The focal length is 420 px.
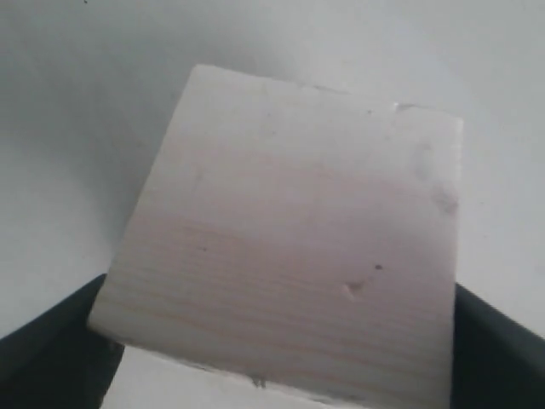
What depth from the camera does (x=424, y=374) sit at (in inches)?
3.54

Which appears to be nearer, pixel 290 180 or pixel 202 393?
pixel 290 180

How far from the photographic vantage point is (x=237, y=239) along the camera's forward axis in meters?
0.099

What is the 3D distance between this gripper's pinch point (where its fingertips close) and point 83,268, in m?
0.084

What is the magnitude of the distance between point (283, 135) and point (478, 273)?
122 mm

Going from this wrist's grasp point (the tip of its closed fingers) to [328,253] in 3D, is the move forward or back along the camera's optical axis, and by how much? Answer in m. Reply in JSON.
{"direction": "back", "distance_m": 0.021}

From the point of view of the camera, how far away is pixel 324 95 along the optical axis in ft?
0.388

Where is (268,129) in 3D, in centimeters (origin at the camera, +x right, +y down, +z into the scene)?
(-0.1, -1.6, 11.2)

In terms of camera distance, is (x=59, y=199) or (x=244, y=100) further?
(x=59, y=199)

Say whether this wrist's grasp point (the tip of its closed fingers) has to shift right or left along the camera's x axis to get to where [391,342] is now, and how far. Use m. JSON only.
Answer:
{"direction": "right", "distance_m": 0.027}

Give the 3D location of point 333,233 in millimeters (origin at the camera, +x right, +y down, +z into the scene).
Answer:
(15, 11, 101)

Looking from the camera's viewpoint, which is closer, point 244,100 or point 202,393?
point 244,100

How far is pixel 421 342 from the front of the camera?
0.302 feet

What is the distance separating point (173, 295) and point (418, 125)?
7.7 centimetres

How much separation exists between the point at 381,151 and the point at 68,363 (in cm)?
8.8

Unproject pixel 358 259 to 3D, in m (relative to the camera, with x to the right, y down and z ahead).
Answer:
(0.020, 0.017, 0.099)

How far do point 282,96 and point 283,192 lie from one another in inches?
1.18

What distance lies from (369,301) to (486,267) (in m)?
0.114

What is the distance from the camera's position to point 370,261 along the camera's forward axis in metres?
0.099

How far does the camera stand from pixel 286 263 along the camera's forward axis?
9.7cm

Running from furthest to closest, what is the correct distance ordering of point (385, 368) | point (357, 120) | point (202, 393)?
point (202, 393), point (357, 120), point (385, 368)

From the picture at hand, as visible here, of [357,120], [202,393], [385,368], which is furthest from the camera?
[202,393]

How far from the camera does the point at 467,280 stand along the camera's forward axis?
181mm

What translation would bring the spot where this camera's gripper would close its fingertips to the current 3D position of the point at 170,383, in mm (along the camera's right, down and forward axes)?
(-37, 40, 37)

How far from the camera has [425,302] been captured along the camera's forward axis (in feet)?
0.314

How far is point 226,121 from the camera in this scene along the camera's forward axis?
11.3 centimetres
